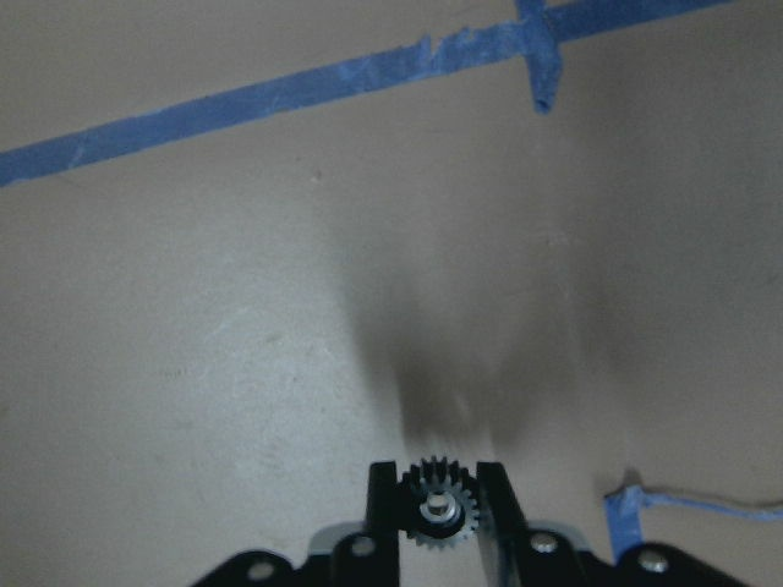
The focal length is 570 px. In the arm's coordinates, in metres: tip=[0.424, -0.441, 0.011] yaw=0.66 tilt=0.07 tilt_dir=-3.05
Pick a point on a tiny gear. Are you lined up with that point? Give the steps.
Tiny gear: pixel (444, 514)
Spot straight below the gripper: (435, 498)
Gap right in the image: about 0.002 m
Gap up in the image: about 0.001 m
Image right, in the arm's axes = (cos(yaw), sin(yaw)) = (cos(0.66), sin(0.66)) = (0.790, 0.613)
Image up, in the arm's axes = (-sin(yaw), cos(yaw)) = (-0.613, 0.790)
Move = gap right * image right + gap up * image up = 0.002 * (0.790, 0.613) + 0.001 * (-0.613, 0.790) = (0.001, 0.002) m
Goal = tip + move = (0.424, -0.441) + (0.001, 0.002) = (0.425, -0.439) m
Length of the move = sqrt(0.001^2 + 0.002^2) = 0.002 m
Lined up (within 0.02 m)? 0.002 < 0.02, so yes
